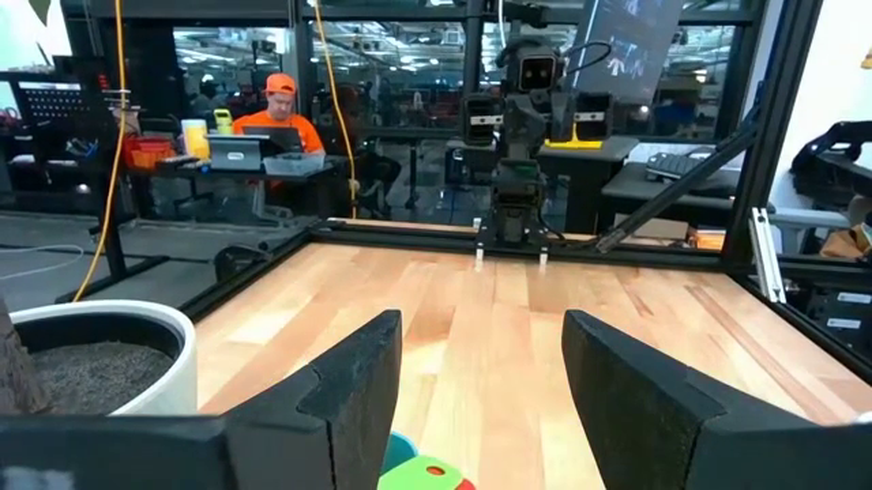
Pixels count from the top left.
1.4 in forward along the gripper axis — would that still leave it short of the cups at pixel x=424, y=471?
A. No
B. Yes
B. Yes
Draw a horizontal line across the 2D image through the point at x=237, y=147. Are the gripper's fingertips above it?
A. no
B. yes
A. no
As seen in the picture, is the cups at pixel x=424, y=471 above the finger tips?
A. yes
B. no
B. no
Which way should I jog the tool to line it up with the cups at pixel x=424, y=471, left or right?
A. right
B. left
B. left
